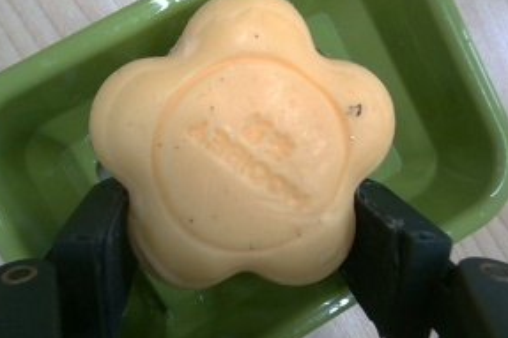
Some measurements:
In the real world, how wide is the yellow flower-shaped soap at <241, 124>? 2.2 inches.
